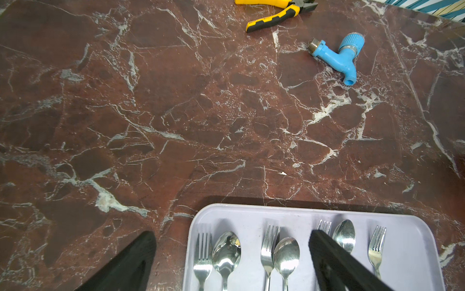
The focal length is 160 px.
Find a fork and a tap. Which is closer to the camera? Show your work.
Fork: at (202, 256), depth ≈ 20.7 cm
Tap: at (339, 61), depth ≈ 30.6 cm
Compare the depths: 20.7 < 30.6
Answer: fork
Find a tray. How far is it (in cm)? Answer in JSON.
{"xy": [410, 267], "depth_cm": 25.2}
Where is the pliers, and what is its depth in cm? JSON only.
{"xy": [267, 21], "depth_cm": 30.7}
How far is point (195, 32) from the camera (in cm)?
29.4
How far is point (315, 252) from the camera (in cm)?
9.0
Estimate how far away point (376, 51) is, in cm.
35.9
